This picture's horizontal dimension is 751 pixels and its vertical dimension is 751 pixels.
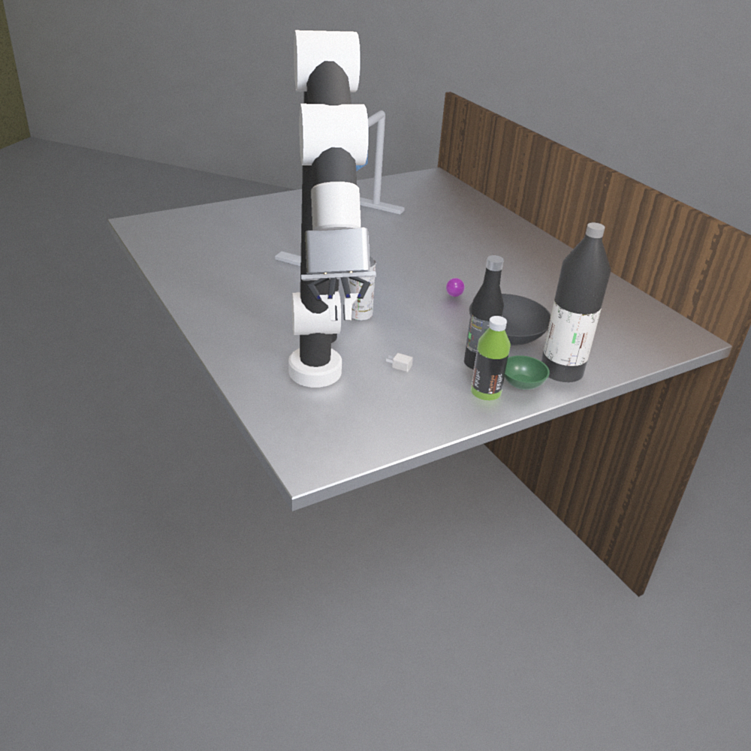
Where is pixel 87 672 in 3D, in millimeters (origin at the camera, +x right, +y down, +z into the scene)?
(-692, 713, 1845)

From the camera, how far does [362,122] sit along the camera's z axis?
993mm

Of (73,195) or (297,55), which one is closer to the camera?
(297,55)

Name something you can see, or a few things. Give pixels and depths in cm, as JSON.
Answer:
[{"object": "plug", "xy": [401, 362], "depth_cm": 149.7}, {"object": "ball", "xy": [455, 287], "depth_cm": 173.4}]

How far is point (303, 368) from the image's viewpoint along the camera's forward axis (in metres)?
1.436

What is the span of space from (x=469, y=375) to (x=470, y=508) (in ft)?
3.146

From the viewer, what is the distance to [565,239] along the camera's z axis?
2.024 metres

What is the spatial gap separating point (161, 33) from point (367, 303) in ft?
10.600

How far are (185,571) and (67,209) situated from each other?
8.431 feet

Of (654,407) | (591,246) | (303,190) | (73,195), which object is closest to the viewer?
(303,190)

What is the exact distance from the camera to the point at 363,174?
13.684 feet

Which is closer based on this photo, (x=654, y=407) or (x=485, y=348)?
(x=485, y=348)

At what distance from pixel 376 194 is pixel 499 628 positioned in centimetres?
121.5

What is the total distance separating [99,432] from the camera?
2562mm

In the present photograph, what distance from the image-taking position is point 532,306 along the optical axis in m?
1.664

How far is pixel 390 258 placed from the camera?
1.902m

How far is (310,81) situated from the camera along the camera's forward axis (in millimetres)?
1031

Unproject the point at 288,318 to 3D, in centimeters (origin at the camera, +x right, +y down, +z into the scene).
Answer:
(-18.6, -12.3, 164.6)
